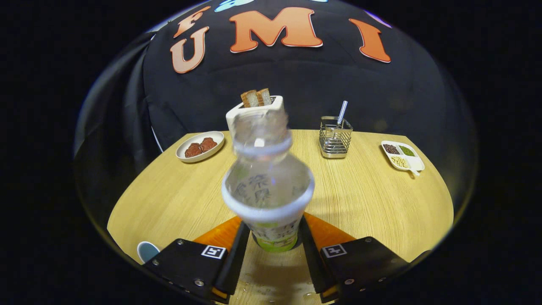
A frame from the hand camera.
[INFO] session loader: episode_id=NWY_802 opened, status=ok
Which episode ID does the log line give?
The episode ID in the log line is NWY_802.
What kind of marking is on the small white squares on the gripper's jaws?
Black, blocky marker patterns
The point at pixel (342, 112) is how far from the camera? No need to be exact.
approx. 34 cm
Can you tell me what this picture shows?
A gripper with orange and black jaws is at a clear plastic cup over a light wooden table, with a toaster, a wire basket and some dishes of food behind it and large letters on a dark backdrop.
Is the camera closer to the wooden table at pixel (372, 199) than to point (174, 179)?
yes
how far is it the point at pixel (342, 112) to the wooden table at pixel (372, 199)
No need to be exact.
approx. 27 cm
